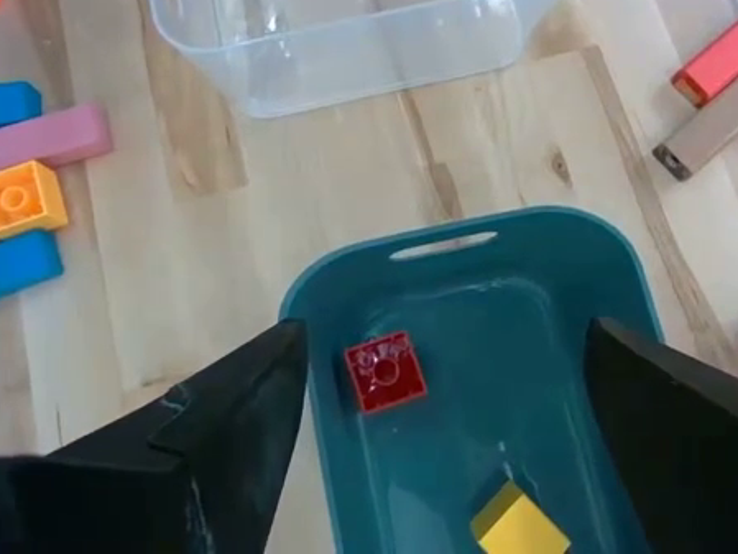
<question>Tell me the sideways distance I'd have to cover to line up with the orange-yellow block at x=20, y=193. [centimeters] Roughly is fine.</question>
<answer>left 21 centimeters</answer>
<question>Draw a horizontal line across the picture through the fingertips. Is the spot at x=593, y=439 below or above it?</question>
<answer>below</answer>
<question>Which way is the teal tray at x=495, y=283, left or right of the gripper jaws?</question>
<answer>right</answer>
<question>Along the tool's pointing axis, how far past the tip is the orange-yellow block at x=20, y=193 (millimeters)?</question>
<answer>175 millimeters</answer>
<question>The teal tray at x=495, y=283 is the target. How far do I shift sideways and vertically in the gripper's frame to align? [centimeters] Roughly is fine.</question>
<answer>right 4 centimeters and down 6 centimeters</answer>
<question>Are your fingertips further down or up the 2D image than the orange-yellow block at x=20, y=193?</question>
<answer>down</answer>
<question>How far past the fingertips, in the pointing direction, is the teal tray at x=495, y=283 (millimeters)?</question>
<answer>164 millimeters</answer>
